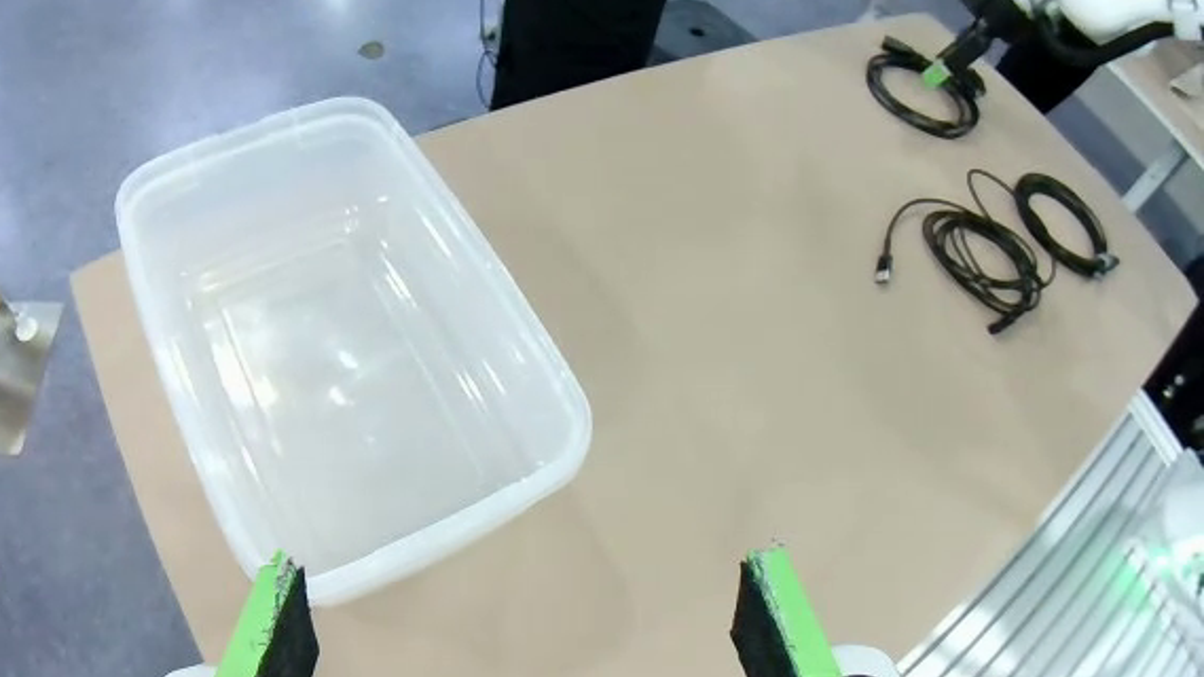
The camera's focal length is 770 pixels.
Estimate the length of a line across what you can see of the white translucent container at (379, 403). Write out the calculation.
Physical size ≈ 21.1 cm
Opposite edges: (174, 413), (504, 271)
Size in pixels = √((504 - 174)² + (413 - 271)²) = 359 px
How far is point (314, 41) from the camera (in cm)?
210.3
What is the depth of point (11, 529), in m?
1.265
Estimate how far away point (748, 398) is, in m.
0.584
